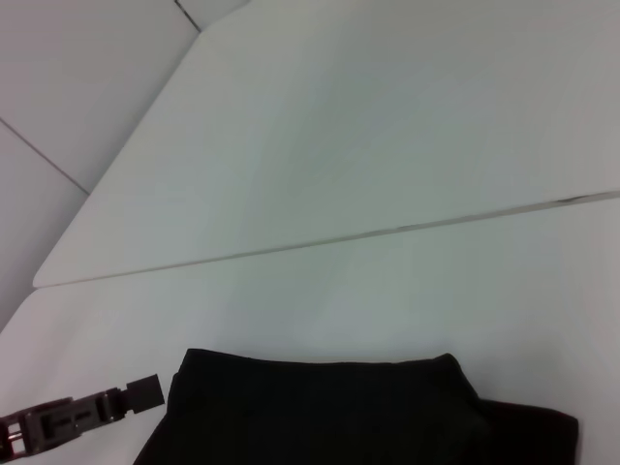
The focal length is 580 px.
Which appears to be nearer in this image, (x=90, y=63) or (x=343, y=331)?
(x=343, y=331)

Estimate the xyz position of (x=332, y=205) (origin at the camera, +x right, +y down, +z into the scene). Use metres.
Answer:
(0.014, -0.024, 0.495)

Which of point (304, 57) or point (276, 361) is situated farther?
point (304, 57)

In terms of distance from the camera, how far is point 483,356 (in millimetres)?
320

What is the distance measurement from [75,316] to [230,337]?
276 mm

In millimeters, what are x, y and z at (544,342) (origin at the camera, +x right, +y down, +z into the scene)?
(118, 55, 305)

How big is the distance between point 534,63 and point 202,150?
16.57 inches

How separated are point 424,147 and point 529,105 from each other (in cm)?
8.3

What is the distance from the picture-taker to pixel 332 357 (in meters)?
0.384

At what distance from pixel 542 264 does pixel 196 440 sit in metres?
0.256

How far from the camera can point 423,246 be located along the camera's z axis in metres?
0.401

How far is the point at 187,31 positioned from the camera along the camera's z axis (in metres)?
1.087

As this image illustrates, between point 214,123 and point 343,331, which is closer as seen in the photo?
point 343,331

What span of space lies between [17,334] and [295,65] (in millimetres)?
473

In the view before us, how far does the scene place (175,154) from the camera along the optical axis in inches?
30.96

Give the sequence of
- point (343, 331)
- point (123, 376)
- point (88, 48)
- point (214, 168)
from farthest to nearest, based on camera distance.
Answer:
point (88, 48), point (214, 168), point (123, 376), point (343, 331)

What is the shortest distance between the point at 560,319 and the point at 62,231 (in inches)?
30.24

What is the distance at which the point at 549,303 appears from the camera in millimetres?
317

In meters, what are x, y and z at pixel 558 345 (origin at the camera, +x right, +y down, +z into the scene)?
(0.123, 0.056, 0.299)

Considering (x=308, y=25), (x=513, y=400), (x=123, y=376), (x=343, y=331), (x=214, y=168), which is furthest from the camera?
(x=308, y=25)

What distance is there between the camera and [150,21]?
1.024 metres

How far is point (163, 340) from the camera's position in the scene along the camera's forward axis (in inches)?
20.29

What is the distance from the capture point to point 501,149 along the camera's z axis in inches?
16.43
